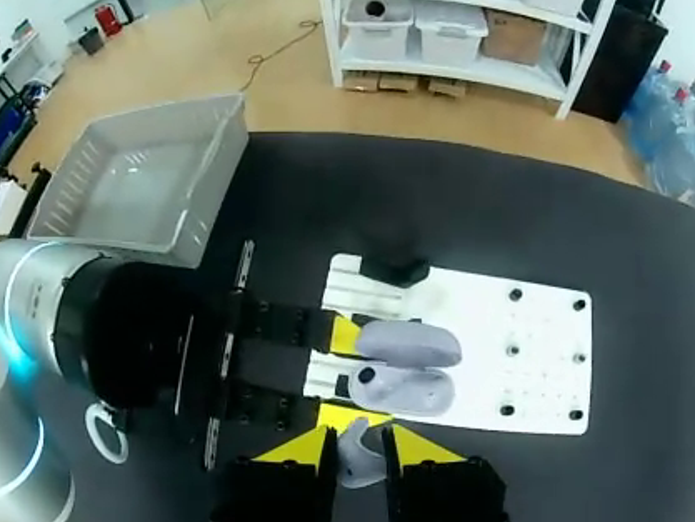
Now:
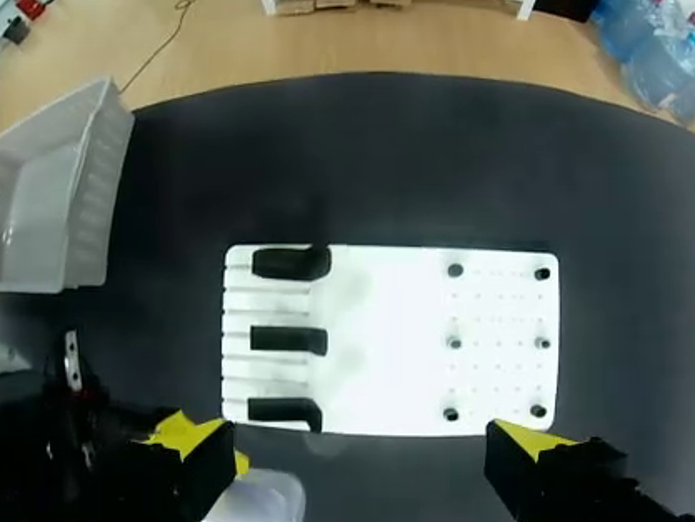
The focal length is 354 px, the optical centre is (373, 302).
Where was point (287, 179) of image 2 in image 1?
[387, 212]
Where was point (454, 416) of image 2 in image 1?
[510, 412]
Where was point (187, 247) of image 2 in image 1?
[292, 250]
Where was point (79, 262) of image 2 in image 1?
[188, 239]
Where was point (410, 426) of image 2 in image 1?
[475, 416]
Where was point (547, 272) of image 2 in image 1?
[583, 303]
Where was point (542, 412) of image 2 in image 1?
[578, 417]
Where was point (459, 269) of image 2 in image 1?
[518, 294]
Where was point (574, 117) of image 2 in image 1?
[604, 192]
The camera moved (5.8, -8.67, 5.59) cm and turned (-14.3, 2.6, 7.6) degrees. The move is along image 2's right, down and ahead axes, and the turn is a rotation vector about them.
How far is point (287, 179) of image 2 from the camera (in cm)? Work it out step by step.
Same point in image 1: (387, 212)
Lens distortion: too large to triangulate
Depth ≈ 30.6 cm
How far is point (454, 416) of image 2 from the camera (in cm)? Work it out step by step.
Same point in image 1: (510, 412)
Lens distortion: too large to triangulate
Depth ≈ 27.5 cm
